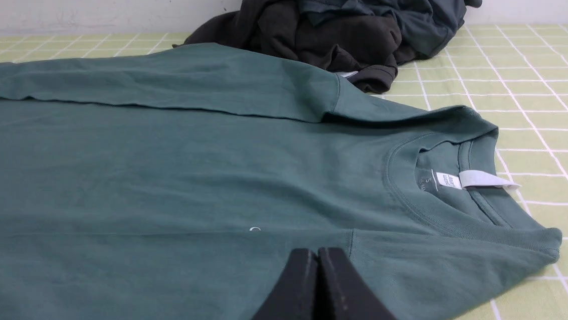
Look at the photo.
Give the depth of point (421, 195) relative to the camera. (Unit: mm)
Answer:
357
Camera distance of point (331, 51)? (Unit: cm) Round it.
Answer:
55
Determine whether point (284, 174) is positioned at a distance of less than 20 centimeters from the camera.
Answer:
Nope
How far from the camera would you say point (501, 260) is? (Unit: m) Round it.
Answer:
0.31
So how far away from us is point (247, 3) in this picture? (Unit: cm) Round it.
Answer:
63
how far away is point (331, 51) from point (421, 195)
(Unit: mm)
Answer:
259
